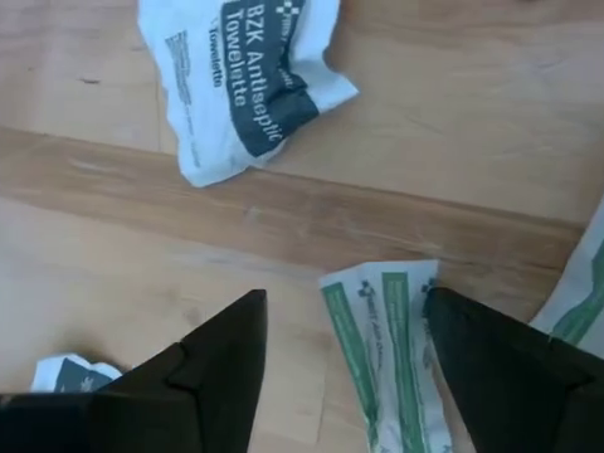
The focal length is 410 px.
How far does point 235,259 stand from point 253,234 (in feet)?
0.034

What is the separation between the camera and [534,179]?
0.090 m

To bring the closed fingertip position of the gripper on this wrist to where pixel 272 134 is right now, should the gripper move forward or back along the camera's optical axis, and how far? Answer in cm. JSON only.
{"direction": "back", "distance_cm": 1.9}

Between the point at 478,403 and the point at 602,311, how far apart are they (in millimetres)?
38

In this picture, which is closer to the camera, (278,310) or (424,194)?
(424,194)

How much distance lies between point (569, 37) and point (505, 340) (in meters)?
0.060

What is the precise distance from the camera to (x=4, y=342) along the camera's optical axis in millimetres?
163

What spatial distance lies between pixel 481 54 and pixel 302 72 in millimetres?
37

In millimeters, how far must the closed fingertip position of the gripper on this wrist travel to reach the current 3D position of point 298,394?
43

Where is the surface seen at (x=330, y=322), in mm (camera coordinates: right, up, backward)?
(8, -28, -118)

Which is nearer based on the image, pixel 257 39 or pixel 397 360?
pixel 257 39

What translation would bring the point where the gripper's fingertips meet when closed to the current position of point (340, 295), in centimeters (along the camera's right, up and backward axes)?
(-0.1, 0.1, -0.4)

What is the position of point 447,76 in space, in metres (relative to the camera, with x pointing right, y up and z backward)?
(0.031, 0.032, -0.087)

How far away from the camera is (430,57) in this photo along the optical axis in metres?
0.087

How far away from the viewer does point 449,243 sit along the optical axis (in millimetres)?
100

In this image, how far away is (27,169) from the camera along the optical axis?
0.419 feet

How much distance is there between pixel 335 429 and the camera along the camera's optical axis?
5.23 inches

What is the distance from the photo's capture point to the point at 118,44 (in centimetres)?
10.5

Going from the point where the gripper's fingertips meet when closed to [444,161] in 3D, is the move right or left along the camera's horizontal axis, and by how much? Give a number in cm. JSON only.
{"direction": "right", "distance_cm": 2.1}

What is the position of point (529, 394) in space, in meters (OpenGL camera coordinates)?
(0.037, -0.027, -0.064)

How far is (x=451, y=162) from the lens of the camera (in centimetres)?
9.3

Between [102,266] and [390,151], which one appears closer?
[390,151]

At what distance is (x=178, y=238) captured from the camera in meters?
0.122

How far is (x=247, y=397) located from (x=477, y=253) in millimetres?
63

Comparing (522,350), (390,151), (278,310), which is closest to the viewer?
(522,350)

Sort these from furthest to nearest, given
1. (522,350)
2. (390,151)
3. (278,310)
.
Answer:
(278,310) > (390,151) > (522,350)

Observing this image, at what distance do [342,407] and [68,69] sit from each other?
0.127m
